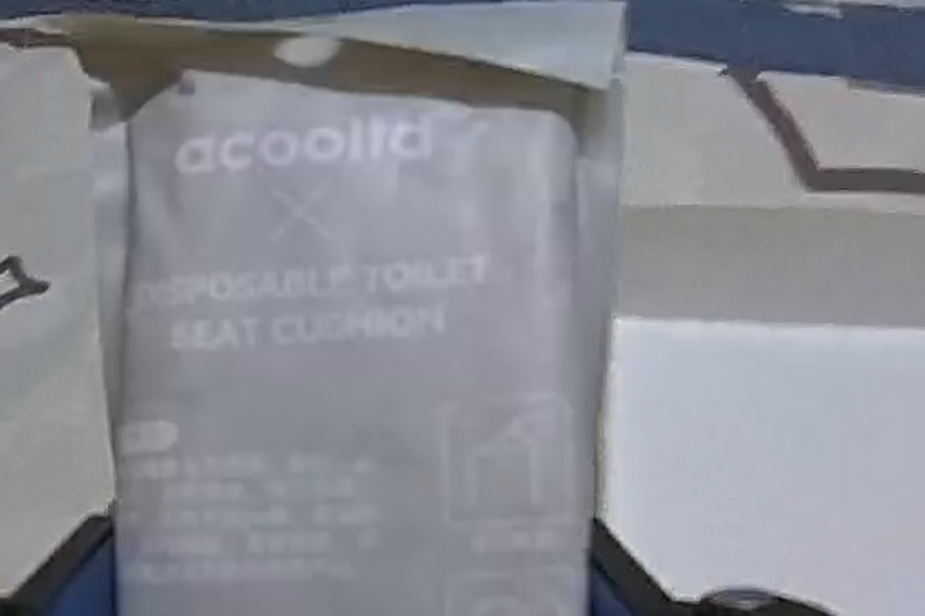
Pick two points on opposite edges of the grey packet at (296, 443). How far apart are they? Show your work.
Real span ≈ 4.9 cm
Endpoints: (114, 446), (600, 439)
Span in pixels = √((600 − 114)² + (446 − 439)²) = 486 px
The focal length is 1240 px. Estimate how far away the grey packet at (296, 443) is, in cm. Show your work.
Depth = focal length × real span / span in pixels = 1240 × 4.9 / 486 = 12.5 cm
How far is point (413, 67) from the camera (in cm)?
12.6
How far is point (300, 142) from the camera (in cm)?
12.7
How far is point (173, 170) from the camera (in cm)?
12.9
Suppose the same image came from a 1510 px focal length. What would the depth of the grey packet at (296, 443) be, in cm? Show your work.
Depth = focal length × real span / span in pixels = 1510 × 4.9 / 486 = 15.2 cm
